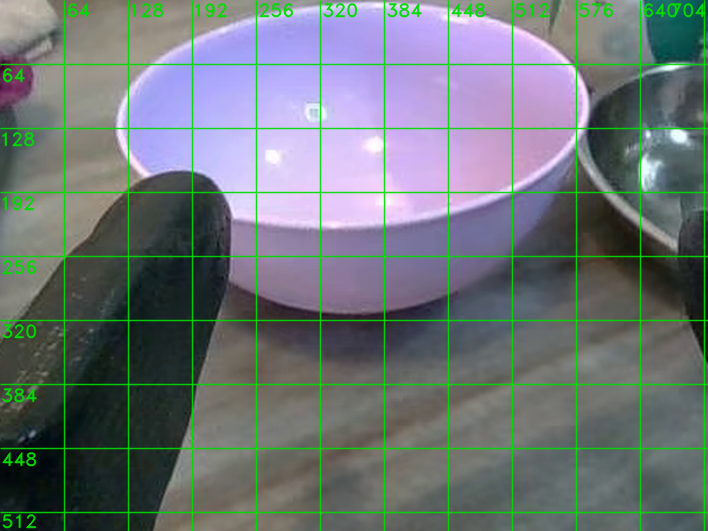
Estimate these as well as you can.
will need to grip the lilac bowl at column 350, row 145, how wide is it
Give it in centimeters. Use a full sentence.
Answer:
Side to side, the width of the lilac bowl at column 350, row 145 is about 11.9 centimetres.
